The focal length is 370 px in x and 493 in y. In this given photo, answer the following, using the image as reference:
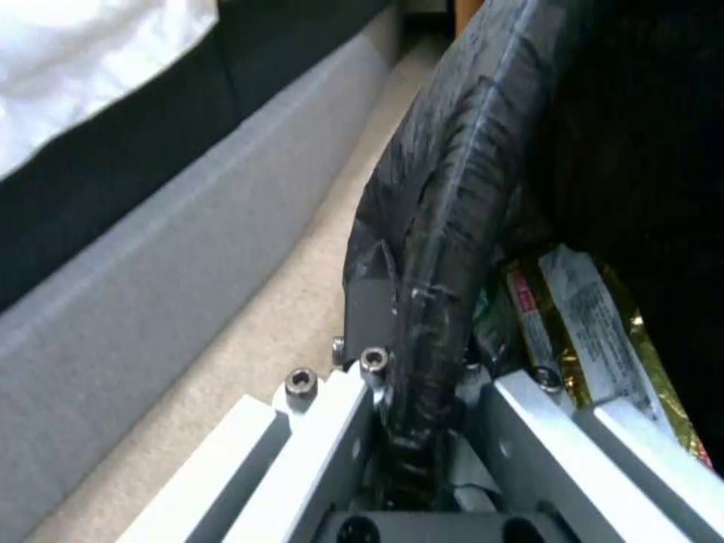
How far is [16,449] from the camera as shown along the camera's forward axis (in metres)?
0.36

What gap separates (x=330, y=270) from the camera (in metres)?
0.62

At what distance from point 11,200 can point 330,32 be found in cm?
54.4

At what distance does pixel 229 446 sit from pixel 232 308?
52.0 cm

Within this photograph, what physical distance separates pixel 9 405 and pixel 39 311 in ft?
0.23

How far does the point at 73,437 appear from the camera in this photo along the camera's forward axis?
40.7cm

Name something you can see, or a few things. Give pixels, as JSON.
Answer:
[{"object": "black bag", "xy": [452, 197]}, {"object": "black-and-yellow snack wrapper", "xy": [596, 332]}]

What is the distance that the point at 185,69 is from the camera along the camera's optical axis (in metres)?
0.46

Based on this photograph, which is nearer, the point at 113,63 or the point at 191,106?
the point at 113,63

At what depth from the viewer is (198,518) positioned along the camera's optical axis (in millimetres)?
62

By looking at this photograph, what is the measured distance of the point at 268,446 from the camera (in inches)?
3.12

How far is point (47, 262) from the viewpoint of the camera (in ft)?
1.21

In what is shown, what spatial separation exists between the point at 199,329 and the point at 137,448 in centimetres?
13.3

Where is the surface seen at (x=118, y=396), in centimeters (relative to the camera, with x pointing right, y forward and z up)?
(-29.6, 44.0, -11.4)

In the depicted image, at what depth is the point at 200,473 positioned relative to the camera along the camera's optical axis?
0.228 feet

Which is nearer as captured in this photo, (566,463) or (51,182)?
(566,463)

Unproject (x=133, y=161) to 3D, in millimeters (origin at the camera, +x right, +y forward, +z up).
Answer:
(-266, 423, 97)

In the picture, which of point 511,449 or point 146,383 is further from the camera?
point 146,383
